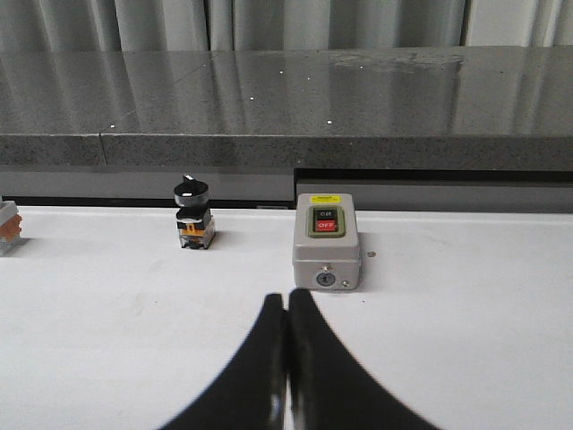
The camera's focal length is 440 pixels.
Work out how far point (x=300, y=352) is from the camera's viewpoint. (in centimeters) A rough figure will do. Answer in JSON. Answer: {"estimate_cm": 8}
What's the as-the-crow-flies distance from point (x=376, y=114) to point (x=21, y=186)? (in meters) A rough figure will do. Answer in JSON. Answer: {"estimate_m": 0.46}
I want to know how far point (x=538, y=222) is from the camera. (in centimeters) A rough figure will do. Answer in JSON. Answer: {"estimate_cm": 49}
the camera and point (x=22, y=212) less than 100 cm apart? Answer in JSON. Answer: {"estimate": true}
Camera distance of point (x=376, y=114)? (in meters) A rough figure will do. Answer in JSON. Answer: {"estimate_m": 0.56}
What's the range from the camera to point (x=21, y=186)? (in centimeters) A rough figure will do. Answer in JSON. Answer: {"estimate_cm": 57}
